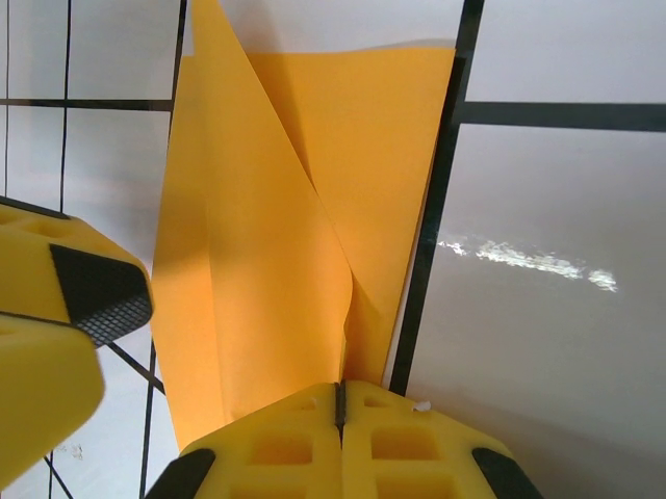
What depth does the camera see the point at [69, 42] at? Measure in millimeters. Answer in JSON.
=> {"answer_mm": 192}
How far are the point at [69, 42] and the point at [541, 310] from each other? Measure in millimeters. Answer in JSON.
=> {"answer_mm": 230}
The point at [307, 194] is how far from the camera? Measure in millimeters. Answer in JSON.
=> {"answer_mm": 97}
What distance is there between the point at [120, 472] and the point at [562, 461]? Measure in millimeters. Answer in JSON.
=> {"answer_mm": 179}
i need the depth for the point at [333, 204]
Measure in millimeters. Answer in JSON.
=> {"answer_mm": 95}
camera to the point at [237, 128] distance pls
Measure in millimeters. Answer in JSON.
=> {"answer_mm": 106}
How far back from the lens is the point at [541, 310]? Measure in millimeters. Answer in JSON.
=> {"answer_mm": 69}
